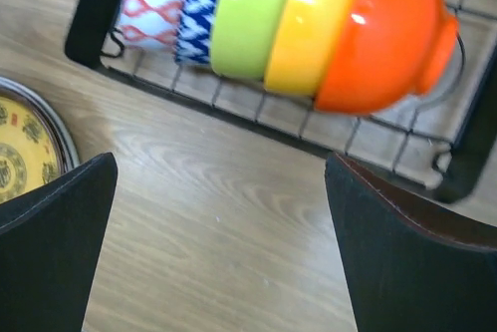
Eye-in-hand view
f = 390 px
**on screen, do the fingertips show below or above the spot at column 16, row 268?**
In the image, the fingertips are above the spot at column 16, row 268.

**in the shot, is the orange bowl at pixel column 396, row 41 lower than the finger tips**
No.

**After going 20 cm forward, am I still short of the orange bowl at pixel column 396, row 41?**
no

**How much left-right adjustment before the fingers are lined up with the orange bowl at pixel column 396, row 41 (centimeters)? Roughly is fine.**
Close to 9 cm right.

